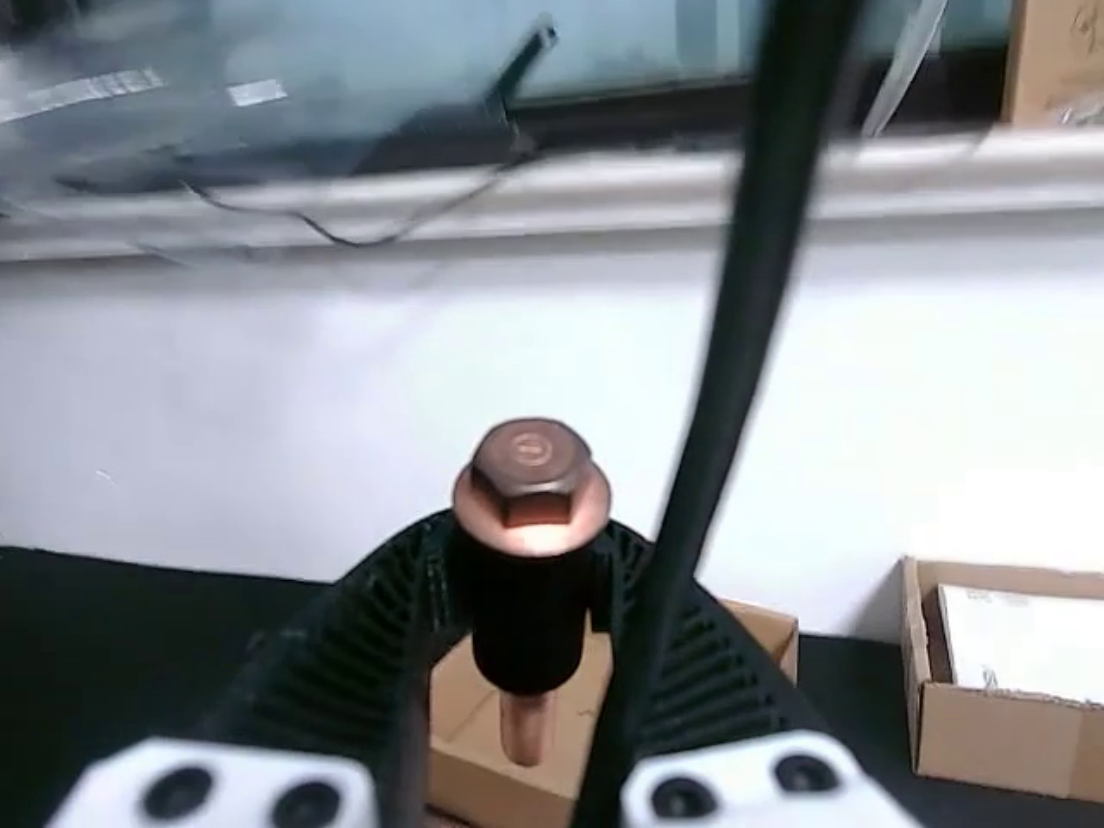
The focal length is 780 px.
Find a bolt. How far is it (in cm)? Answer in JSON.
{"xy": [530, 464], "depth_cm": 11.4}
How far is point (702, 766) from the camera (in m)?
0.08
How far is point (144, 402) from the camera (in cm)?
56.9
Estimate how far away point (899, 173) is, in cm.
36.6
